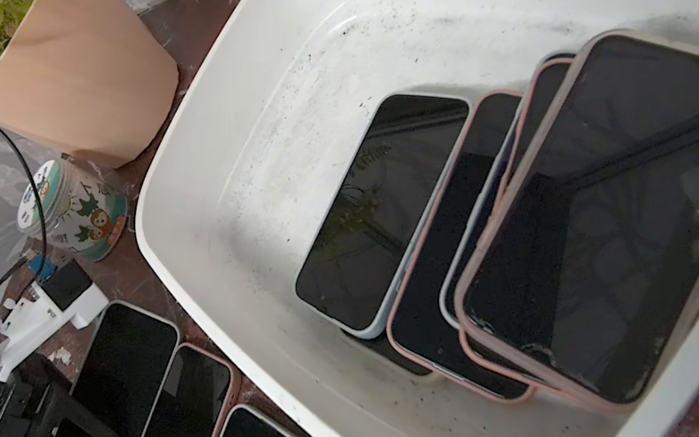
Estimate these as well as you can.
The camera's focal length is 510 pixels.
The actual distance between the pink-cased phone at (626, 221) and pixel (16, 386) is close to 14.5 inches.
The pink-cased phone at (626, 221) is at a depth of 9.8 inches.
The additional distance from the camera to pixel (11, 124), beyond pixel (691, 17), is 7.2 inches.
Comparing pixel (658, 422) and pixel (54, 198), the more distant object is pixel (54, 198).
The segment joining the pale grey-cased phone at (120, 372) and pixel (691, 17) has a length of 18.2 inches.
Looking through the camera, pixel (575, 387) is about 9.2 inches away.
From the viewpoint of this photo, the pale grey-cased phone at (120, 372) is 17.3 inches away.
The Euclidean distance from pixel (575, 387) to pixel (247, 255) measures 9.9 inches.
